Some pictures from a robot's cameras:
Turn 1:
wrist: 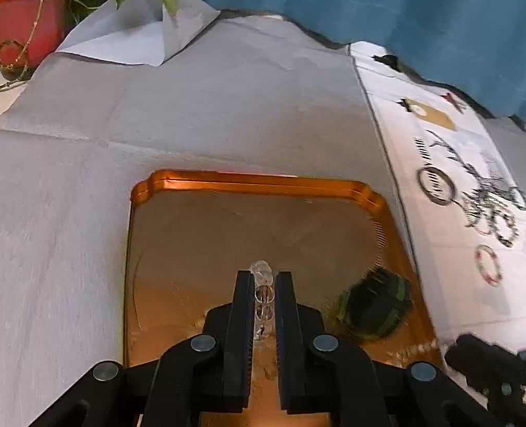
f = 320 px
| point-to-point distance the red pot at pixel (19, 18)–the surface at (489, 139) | 83 cm. |
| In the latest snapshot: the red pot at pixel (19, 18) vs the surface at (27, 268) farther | The red pot at pixel (19, 18). |
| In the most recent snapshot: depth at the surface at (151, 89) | 37 cm. |
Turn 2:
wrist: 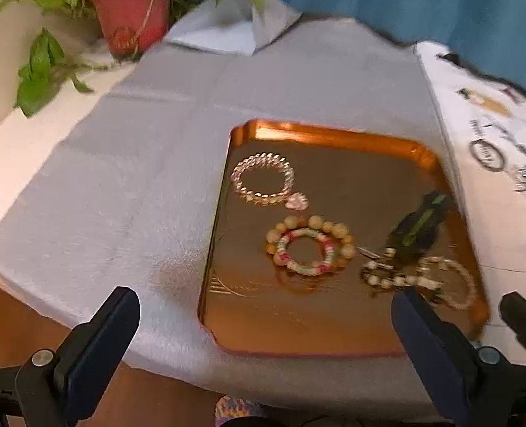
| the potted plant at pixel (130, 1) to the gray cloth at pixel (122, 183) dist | 31 cm. |
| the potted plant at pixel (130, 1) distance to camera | 38 cm. |
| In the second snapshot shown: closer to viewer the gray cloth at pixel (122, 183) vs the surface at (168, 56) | The gray cloth at pixel (122, 183). |
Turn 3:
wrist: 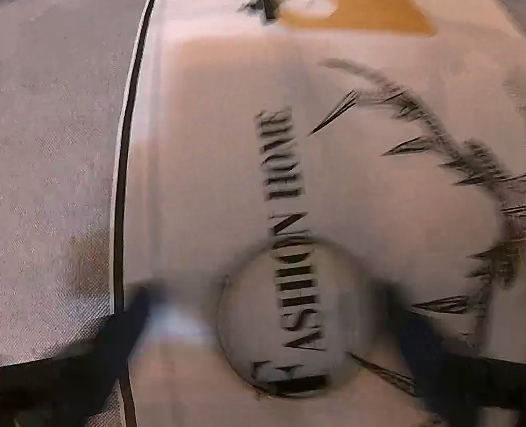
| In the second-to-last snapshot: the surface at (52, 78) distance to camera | 41 cm. |
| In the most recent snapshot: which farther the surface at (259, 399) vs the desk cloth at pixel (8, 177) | The desk cloth at pixel (8, 177). |
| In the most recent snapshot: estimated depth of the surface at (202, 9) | 17 cm. |
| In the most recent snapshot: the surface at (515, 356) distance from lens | 10 cm. |
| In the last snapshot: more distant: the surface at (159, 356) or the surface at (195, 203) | The surface at (195, 203). |
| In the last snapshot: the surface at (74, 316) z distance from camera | 11 cm. |
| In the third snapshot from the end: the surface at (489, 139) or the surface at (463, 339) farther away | The surface at (489, 139). |
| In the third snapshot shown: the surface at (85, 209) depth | 13 cm. |
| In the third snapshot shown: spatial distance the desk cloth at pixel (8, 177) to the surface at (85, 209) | 7 cm. |
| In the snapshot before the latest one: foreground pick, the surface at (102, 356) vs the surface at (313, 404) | The surface at (102, 356). |
